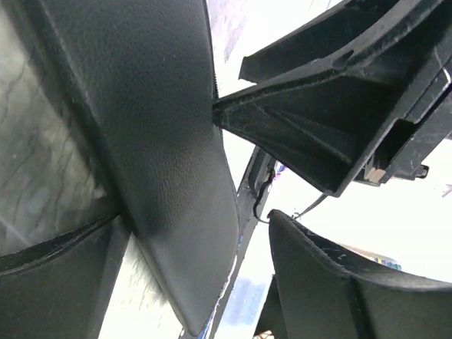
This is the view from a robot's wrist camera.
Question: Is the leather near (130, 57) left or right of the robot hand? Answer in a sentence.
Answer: The leather near (130, 57) is positioned to the gripper's left.

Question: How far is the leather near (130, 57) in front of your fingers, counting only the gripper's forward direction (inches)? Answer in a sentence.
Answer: Only counting the approach direction, the leather near (130, 57) is forward of the fingertip plane by 1.0 in.

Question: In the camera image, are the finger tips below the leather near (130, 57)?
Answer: Yes.

